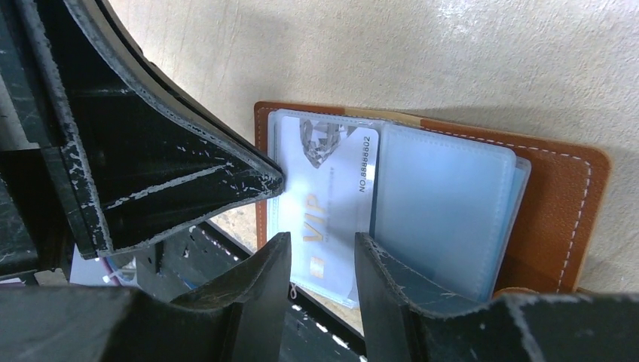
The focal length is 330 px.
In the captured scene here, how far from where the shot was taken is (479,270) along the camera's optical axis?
114 mm

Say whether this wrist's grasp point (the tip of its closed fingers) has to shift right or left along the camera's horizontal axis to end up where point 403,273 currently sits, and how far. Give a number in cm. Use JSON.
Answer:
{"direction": "right", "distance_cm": 2.4}

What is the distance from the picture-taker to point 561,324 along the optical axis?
0.031m

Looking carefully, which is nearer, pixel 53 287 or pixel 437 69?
pixel 53 287

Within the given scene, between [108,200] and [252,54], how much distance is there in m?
0.106

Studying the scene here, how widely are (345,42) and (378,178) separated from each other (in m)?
0.061

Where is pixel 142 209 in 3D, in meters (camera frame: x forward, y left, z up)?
(0.131, 0.074, -0.009)

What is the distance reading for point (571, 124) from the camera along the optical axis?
103 mm

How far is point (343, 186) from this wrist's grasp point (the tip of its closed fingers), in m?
0.028

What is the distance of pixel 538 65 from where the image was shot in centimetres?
10.5

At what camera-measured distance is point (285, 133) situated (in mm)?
163

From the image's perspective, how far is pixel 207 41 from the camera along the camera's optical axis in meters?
0.196

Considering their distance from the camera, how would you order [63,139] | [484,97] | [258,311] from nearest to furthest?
1. [258,311]
2. [63,139]
3. [484,97]

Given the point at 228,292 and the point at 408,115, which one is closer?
the point at 228,292

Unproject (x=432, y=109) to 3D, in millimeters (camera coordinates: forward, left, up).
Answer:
(128, -42, 30)

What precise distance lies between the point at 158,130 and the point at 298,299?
134 millimetres

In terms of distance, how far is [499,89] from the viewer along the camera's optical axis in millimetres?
113

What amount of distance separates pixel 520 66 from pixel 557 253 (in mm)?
65

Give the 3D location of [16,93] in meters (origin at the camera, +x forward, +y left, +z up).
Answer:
(0.078, 0.075, 0.022)

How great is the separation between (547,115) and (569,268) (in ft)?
0.174

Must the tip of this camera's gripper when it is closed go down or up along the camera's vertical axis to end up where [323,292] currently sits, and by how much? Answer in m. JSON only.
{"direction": "down", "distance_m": 0.031}

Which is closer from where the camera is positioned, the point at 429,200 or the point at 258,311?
the point at 258,311

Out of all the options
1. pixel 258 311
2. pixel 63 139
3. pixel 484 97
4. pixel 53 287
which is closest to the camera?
pixel 53 287

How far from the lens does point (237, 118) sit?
0.647 ft

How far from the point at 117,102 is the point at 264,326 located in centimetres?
8.3

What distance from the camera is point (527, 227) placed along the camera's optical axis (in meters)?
0.117

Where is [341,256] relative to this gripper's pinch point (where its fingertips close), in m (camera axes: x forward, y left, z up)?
(0.014, -0.010, -0.009)
